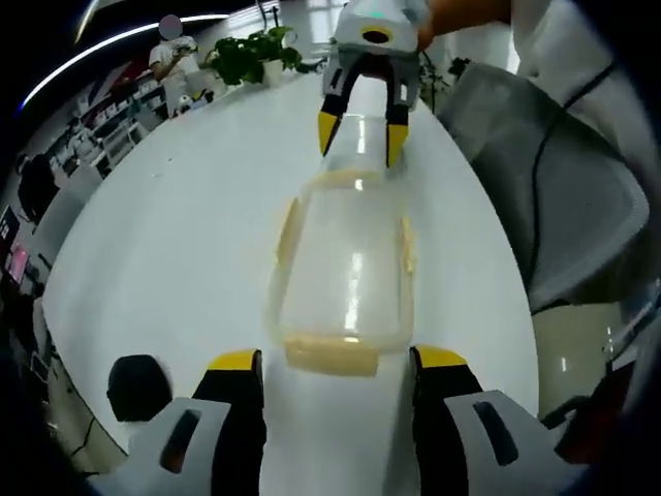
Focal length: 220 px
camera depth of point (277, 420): 11.4 centimeters
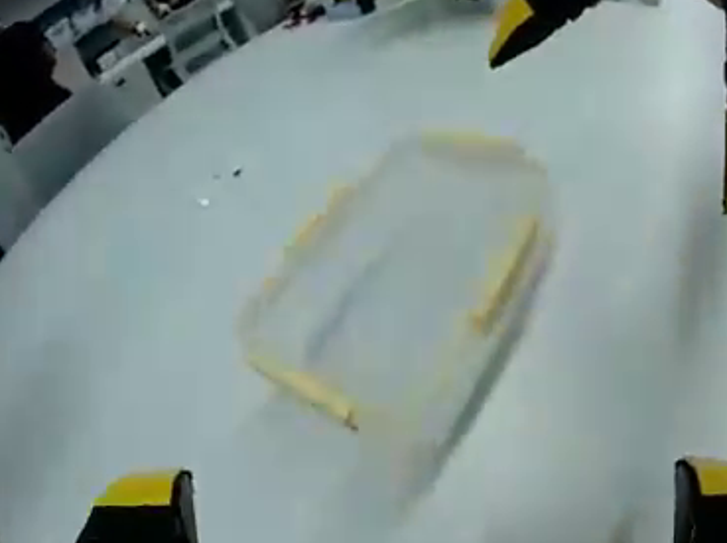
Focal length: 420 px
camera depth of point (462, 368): 22.8 centimeters
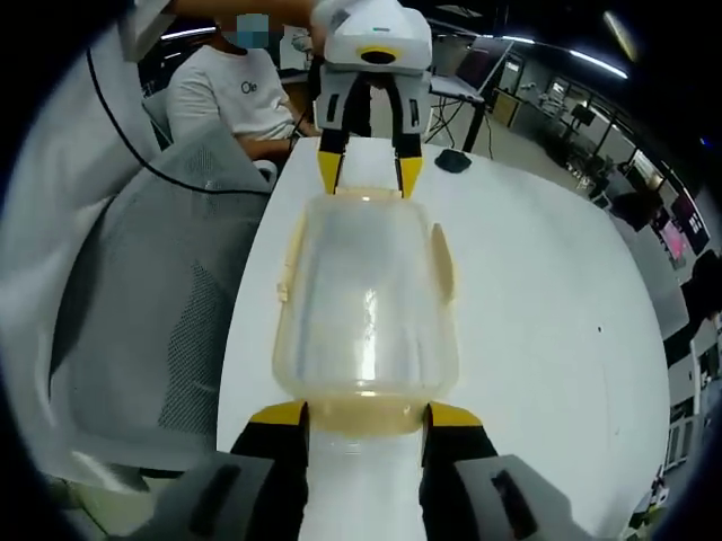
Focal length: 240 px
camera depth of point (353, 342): 18.4 centimeters
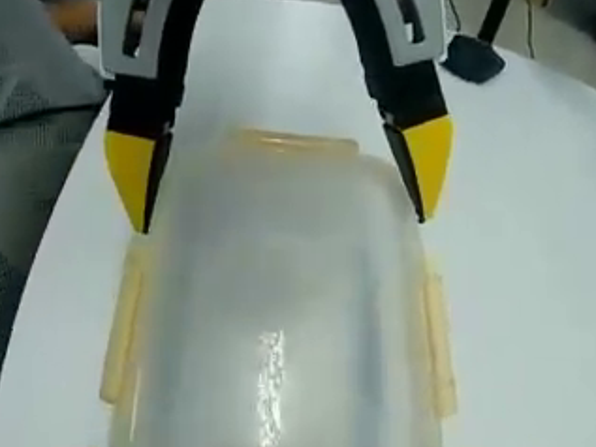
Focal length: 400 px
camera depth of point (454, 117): 33.8 centimeters
